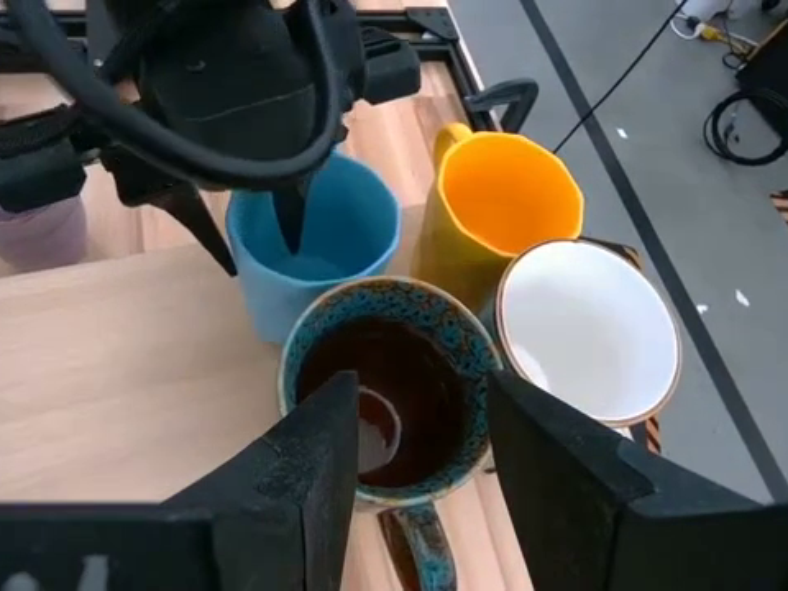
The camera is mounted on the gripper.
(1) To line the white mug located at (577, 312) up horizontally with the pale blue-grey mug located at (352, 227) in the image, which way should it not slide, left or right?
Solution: right
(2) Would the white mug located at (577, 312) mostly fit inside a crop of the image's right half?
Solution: yes
